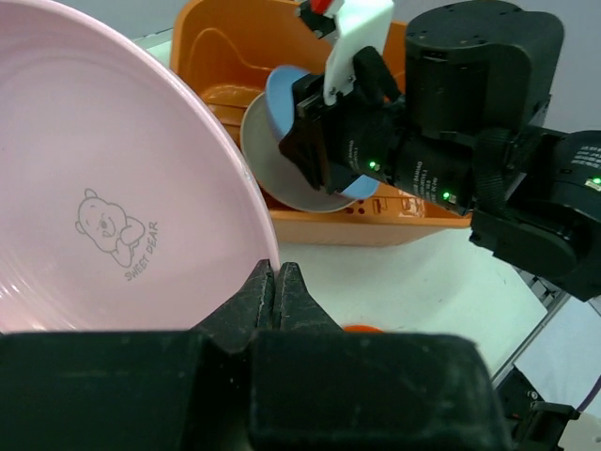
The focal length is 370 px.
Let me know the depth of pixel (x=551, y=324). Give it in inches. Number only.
22.7

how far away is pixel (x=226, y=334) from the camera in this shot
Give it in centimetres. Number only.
7.6

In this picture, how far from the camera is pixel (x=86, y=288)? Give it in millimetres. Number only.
187

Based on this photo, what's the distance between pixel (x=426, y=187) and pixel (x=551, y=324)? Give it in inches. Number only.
19.7

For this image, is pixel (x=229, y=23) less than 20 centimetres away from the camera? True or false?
false

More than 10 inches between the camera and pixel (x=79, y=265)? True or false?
false

